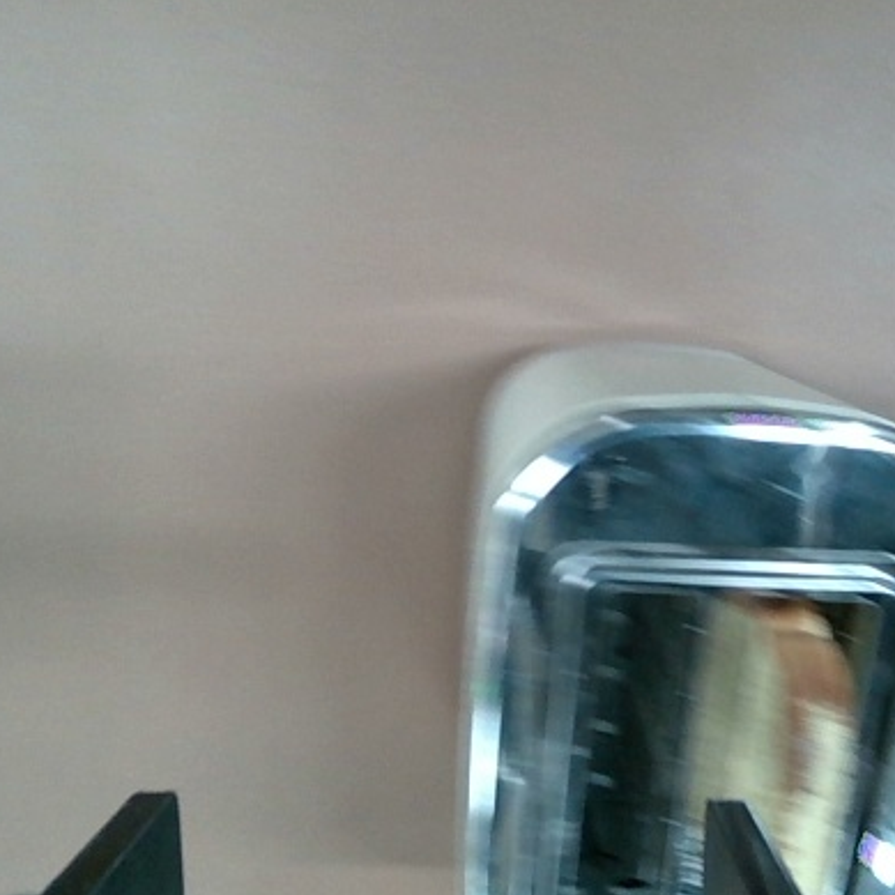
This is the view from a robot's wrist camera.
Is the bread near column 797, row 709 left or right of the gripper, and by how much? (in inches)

right: 4 inches

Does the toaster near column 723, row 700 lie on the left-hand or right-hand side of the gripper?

right

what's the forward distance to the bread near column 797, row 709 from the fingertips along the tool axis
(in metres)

0.10 metres

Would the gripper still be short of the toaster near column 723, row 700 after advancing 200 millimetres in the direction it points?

no

